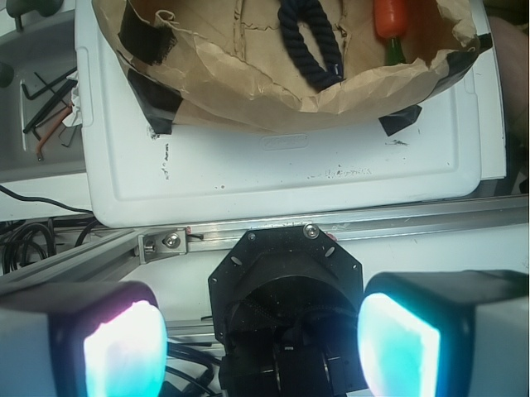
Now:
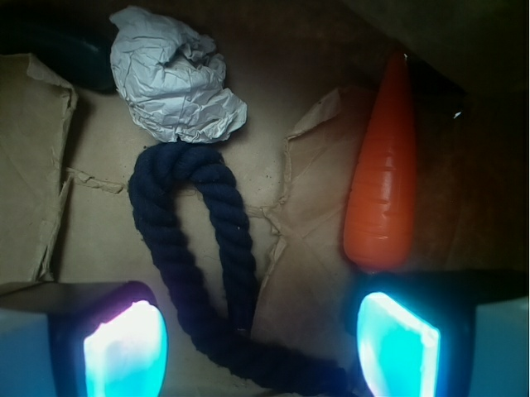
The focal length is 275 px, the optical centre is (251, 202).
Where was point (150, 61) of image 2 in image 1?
out of view
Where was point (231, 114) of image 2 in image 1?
out of view
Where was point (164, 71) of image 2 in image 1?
out of view
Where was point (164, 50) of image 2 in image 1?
out of view
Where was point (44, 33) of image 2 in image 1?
out of view
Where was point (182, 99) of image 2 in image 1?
out of view
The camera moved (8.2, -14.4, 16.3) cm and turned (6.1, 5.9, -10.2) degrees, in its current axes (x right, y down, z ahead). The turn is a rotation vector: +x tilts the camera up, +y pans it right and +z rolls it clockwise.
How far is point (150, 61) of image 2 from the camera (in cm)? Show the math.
In image 1: out of view, so can't triangulate
Depth ~ 8.9 cm
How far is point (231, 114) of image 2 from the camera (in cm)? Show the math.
In image 1: out of view, so can't triangulate
Depth ~ 11.4 cm
